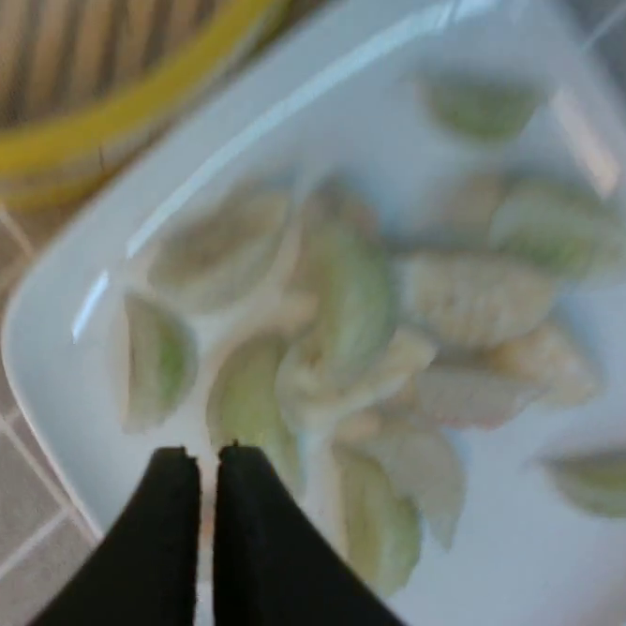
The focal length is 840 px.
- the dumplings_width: 3.6 centimetres.
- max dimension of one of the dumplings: 5.2 centimetres.
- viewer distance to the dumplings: 30.0 centimetres.
